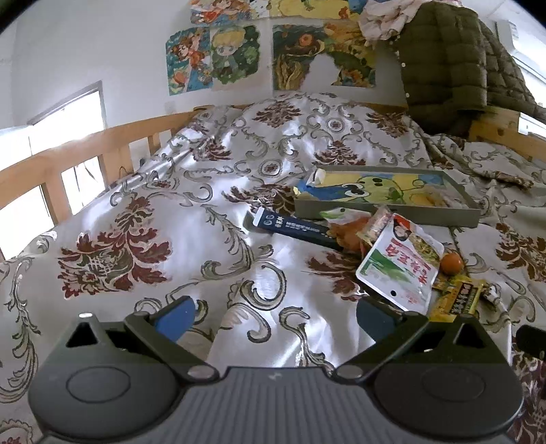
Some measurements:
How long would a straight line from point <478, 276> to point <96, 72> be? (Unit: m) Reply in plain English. The distance is about 1.886 meters.
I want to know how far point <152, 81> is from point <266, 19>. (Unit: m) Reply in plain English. Just about 0.688 meters.
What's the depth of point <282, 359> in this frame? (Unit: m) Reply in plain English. It's about 0.170 meters away.
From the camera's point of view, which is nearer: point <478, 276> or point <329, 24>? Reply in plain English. Point <478, 276> is closer to the camera.
